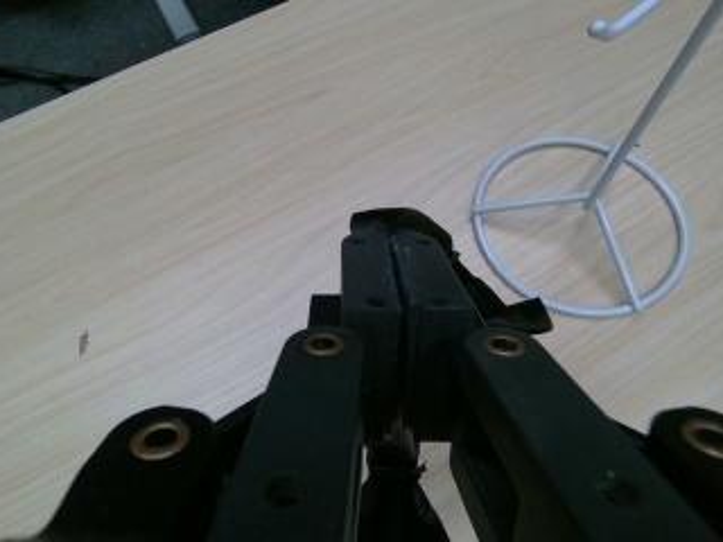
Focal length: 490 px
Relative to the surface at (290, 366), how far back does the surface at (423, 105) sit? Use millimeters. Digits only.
307
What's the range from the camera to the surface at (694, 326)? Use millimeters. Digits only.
299
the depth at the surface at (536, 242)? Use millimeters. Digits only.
324
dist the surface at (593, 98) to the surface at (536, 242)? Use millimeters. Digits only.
141
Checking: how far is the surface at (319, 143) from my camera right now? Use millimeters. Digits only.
365
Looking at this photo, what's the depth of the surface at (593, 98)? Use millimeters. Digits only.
377
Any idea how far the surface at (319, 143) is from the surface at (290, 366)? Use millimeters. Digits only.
315
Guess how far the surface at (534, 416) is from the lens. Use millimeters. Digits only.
61
